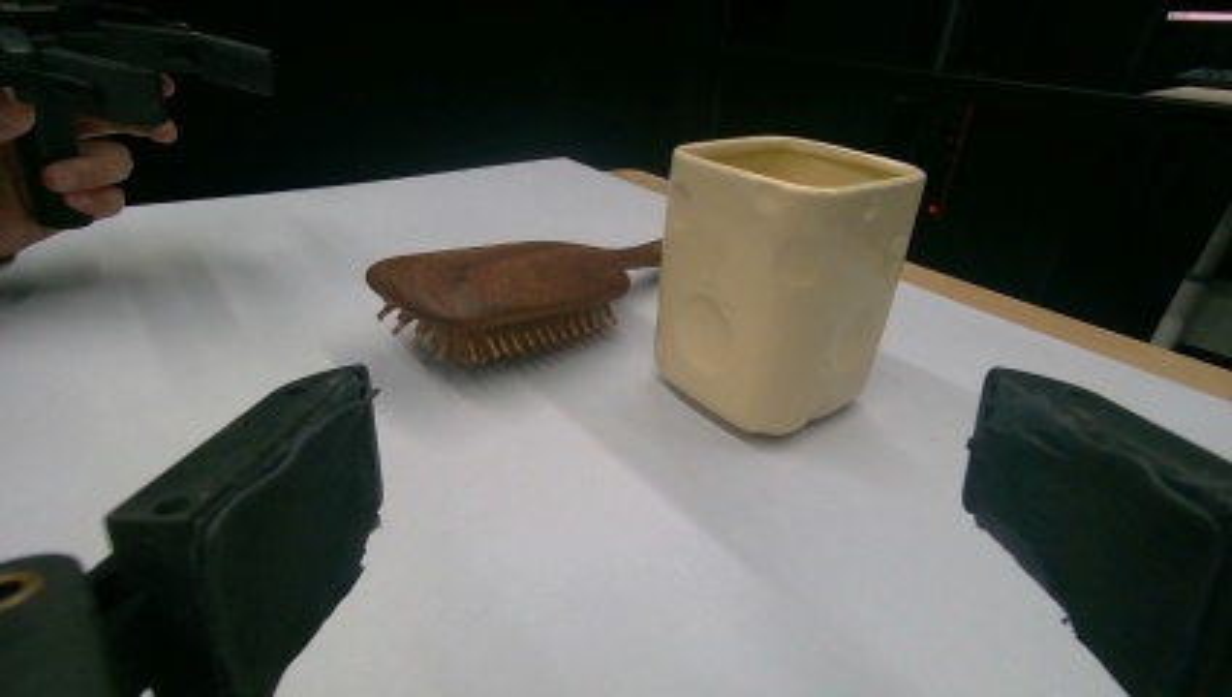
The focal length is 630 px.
[request] Which direction, right or left, must x grow across the image so that the cup at column 794, row 210 gets a smaller x than the brown wooden brush at column 498, row 300?
[reply] left
[request] To swap the places of the brown wooden brush at column 498, row 300 and the cup at column 794, row 210, which way in the image must the cup at column 794, row 210 move, right or left?
[reply] left
